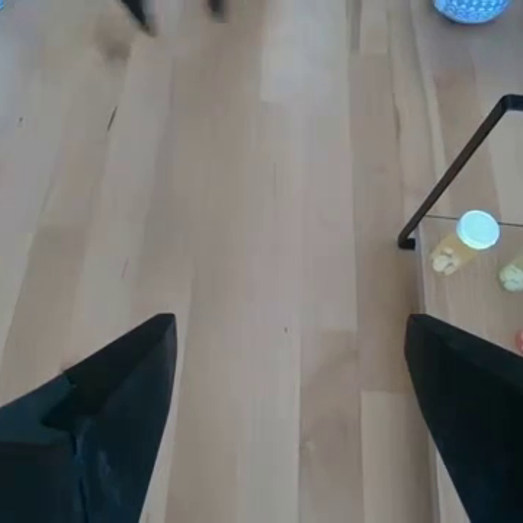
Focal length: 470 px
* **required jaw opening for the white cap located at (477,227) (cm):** 2.8
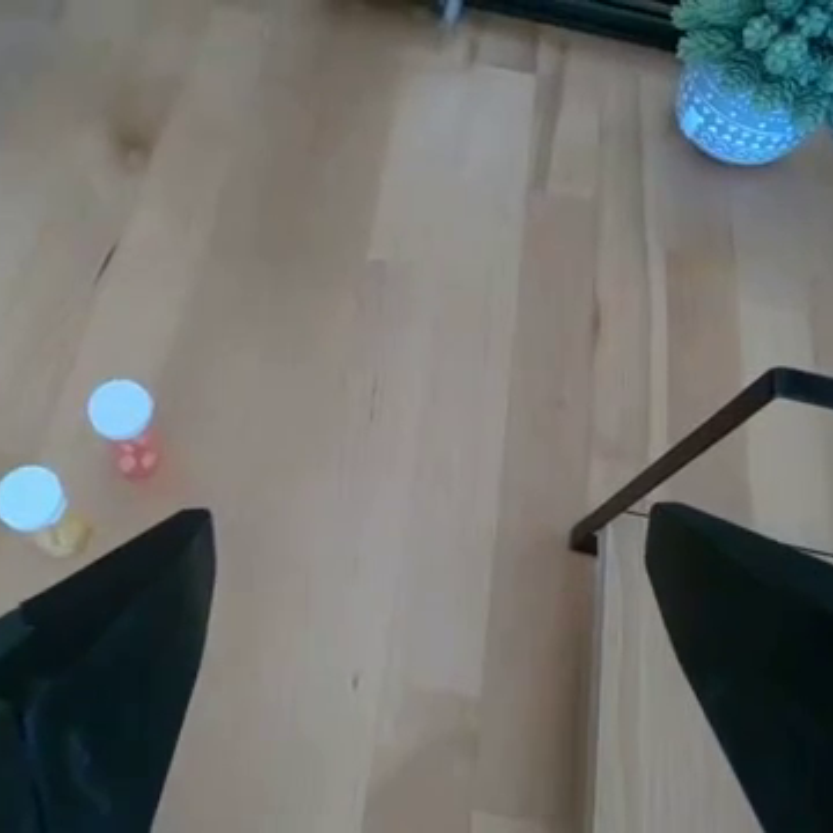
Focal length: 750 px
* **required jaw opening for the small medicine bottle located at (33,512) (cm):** 2.3
